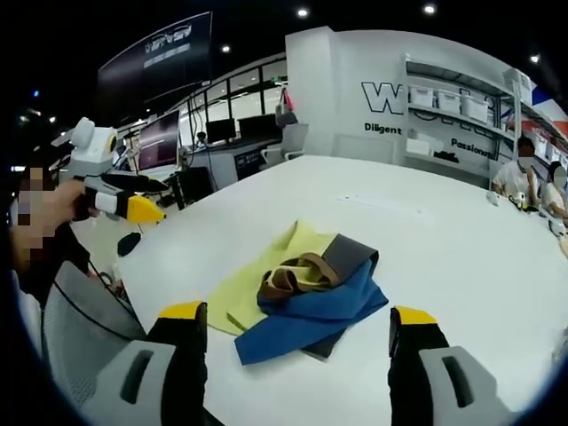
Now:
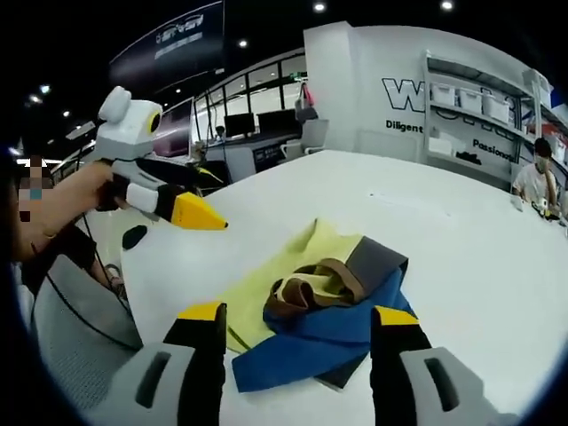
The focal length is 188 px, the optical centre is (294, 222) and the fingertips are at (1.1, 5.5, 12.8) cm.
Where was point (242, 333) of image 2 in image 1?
[240, 318]
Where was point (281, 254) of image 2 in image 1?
[268, 251]
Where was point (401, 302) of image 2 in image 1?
[371, 286]
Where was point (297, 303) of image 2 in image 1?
[285, 287]
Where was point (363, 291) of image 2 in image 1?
[338, 278]
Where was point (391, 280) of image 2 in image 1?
[362, 269]
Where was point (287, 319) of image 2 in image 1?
[278, 302]
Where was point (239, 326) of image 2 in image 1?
[237, 312]
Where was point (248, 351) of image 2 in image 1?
[246, 332]
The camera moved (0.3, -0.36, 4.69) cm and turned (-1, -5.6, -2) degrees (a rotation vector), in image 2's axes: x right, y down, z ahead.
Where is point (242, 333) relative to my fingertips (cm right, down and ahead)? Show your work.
Match in image 1: (240, 318)
Lens distortion: too large to triangulate
Depth by eye ≈ 18.1 cm
Right of the camera ≈ -5.9 cm
Down from the camera ≈ 12.7 cm
From the fingertips = (right, down, depth) - fingertips = (-5.9, 12.7, 18.1) - (1.1, 5.5, 12.8) = (-7.0, 7.2, 5.3) cm
Would closing now pinch that exact spot? no
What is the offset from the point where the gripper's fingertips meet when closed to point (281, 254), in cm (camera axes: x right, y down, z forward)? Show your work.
Match in image 1: (268, 251)
Lens distortion: small
With the camera's turn undone = (268, 251) rotated by (1, 5.6, 2) degrees = (286, 247)
Shift in y = 247 - 254 = -7 px, too small to triangulate
Depth by eye ≈ 30.1 cm
Right of the camera = (x - centre x) · depth / focal length = (281 - 294) · 30.1 / 188 = -2.1 cm
Down from the camera = (y - centre y) · depth / focal length = (254 - 222) · 30.1 / 188 = 5.1 cm
From the fingertips = (right, down, depth) - fingertips = (-2.1, 5.1, 30.1) - (1.1, 5.5, 12.8) = (-3.2, -0.4, 17.3) cm
Would closing now pinch that exact spot? no
